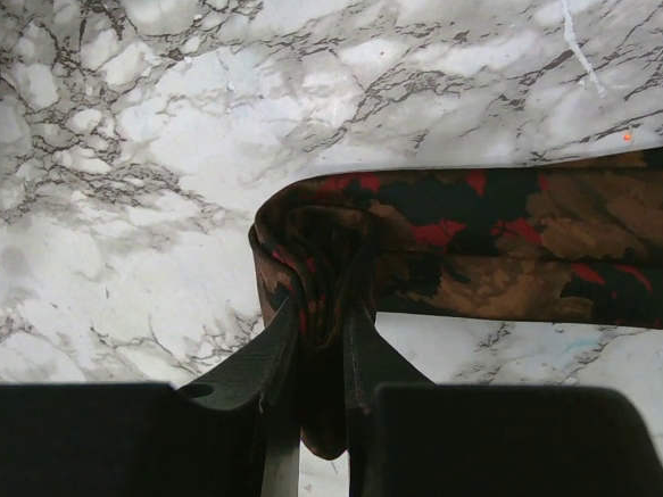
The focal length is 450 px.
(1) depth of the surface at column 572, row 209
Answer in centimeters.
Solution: ~13.9cm.
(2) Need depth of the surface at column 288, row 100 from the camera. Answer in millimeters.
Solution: ~179mm.
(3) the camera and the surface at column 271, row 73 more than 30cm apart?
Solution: No.
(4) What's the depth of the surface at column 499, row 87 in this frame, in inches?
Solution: ~5.8in.
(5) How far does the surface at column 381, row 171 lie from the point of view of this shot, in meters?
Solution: ~0.172m.
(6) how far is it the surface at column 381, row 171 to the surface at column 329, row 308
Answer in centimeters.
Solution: ~6.4cm.
